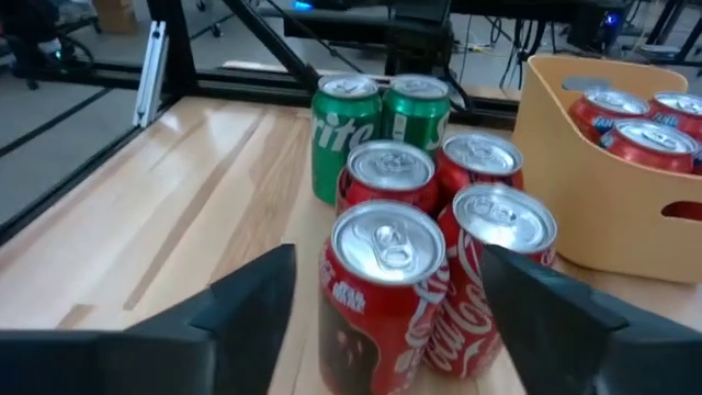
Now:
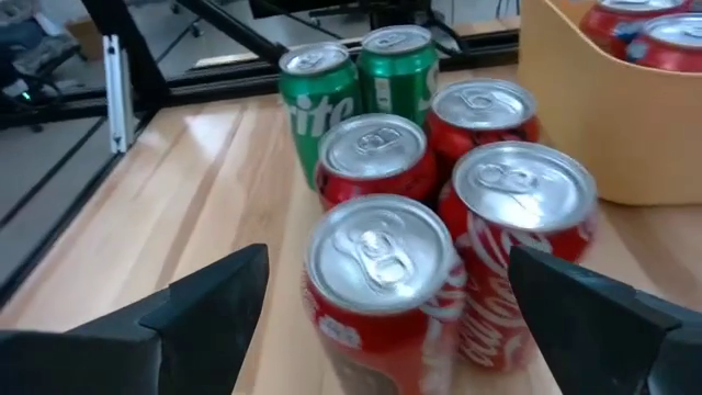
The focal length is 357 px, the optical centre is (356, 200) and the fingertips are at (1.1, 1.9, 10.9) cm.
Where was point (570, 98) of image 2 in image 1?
[553, 167]
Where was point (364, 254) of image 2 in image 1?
[378, 241]
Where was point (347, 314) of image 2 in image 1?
[359, 281]
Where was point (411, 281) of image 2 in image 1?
[410, 267]
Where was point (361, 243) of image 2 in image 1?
[376, 233]
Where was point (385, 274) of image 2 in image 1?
[392, 259]
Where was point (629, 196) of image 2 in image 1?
[585, 258]
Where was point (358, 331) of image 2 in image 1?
[365, 297]
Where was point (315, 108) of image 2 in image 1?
[341, 126]
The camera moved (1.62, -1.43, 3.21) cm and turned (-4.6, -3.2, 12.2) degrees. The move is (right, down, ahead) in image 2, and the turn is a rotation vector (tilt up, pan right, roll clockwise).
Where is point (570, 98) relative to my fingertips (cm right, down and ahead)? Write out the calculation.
Match in image 1: (553, 167)
Lens distortion: small
Corrected for the turn = (553, 167) rotated by (4.6, 3.2, -12.2) degrees = (568, 91)
Shift in y = 91 − 98 = -7 px, too small to triangulate
Estimated depth ≈ 26.9 cm
Right of the camera ≈ 16.4 cm
Down from the camera ≈ -7.8 cm
From the fingertips = (right, down, depth) − fingertips = (16.4, -7.8, 26.9) − (1.1, 1.9, 10.9) = (15.3, -9.7, 16.0) cm
Between the fingers? no
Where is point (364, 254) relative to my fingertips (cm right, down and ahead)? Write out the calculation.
Match in image 1: (378, 241)
Lens distortion: small
Corrected for the turn = (378, 241) rotated by (4.6, 3.2, -12.2) degrees = (403, 205)
Shift in y = 205 − 254 = -49 px
Pixels from centre = 205 − 200 = 5 px
Depth = (focal length × move down − pixels from centre × move ahead) ÷ shift = (357 × (-1.43) − 5 × 3.21) ÷ (-49) = (-510.51 − 16.05) ÷ (-49) = -526.56 ÷ (-49) = 10.7 cm
Right of the camera = (x − centre x) × depth ÷ focal length = (364 − 356) × 10.7 ÷ 357 = 0.2 cm
Down from the camera = (y − centre y) × depth ÷ focal length = (254 − 200) × 10.7 ÷ 357 = 1.6 cm
From the fingertips = (right, down, depth) − fingertips = (0.2, 1.6, 10.7) − (1.1, 1.9, 10.9) = (-0.9, -0.3, -0.2) cm
Between the fingers? yes
